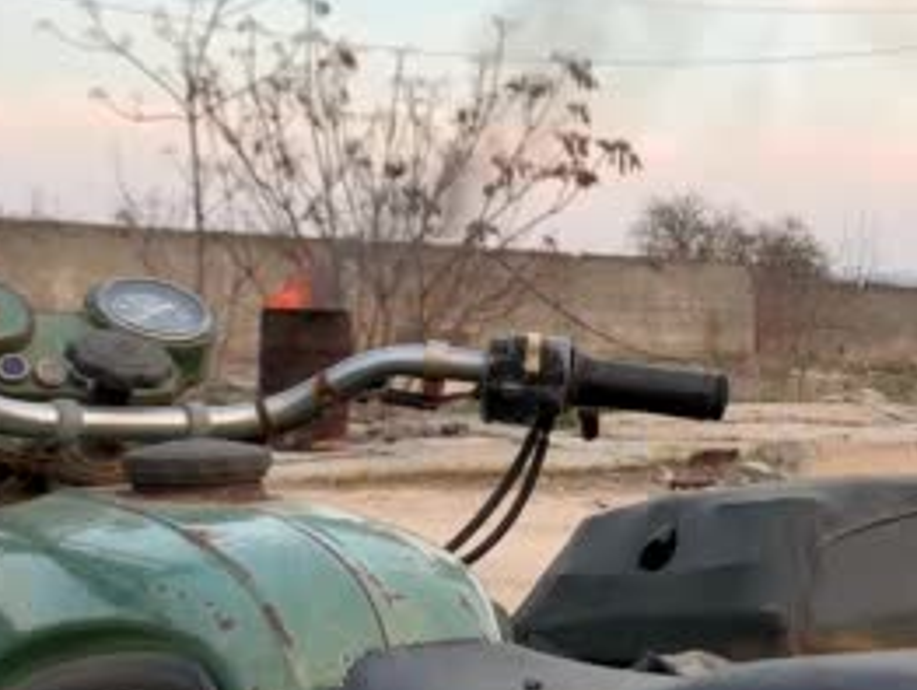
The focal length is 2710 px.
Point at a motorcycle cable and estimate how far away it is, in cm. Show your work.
Position in the image: (519, 499)
Endpoints: (470, 565), (551, 425)
Size in the image = √((551 − 470)² + (565 − 425)²) = 162 px
Real size ≈ 11.2 cm
Depth = focal length × real size / size in the image = 2710 × 11.2 / 162 = 187.4 cm
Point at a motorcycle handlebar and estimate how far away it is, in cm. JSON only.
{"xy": [8, 415], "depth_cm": 170.6}
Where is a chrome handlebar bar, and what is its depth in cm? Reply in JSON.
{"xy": [145, 418], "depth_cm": 175.4}
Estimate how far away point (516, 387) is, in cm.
184.2
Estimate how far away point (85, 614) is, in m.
1.440
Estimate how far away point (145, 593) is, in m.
1.417
